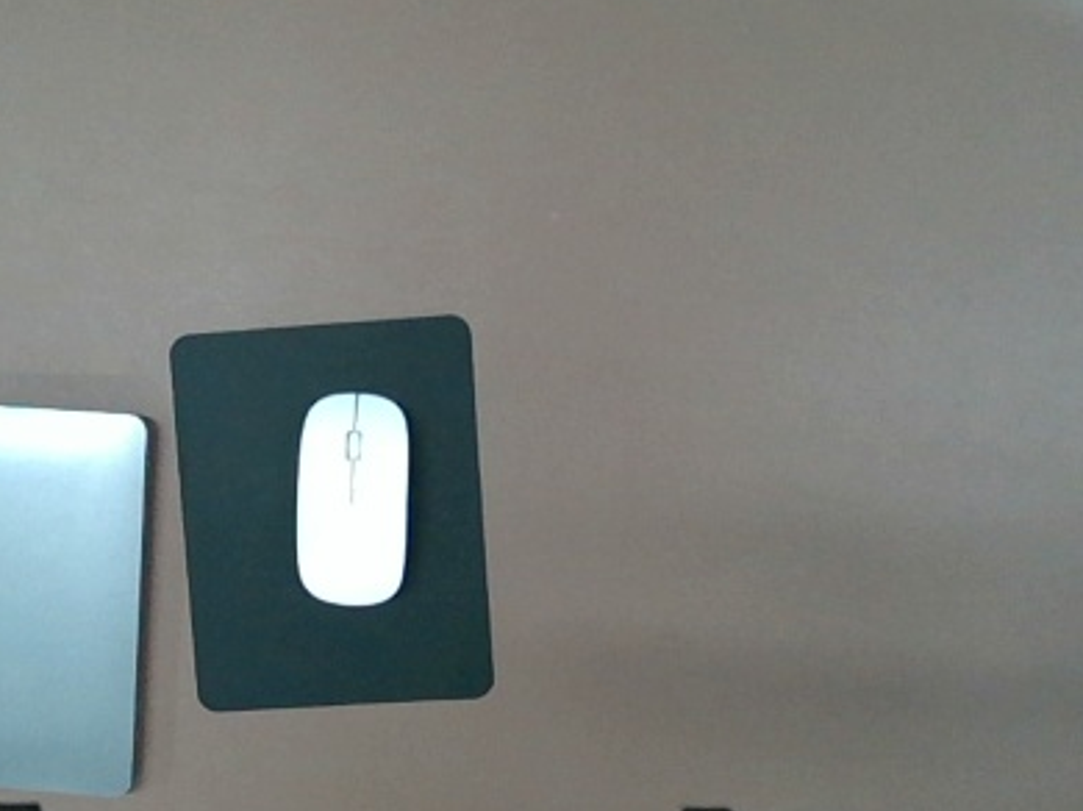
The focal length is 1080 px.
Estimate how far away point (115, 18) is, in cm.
58.0
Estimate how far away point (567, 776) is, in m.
0.591
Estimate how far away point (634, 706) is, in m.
0.588
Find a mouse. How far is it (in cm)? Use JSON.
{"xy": [354, 431], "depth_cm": 56.5}
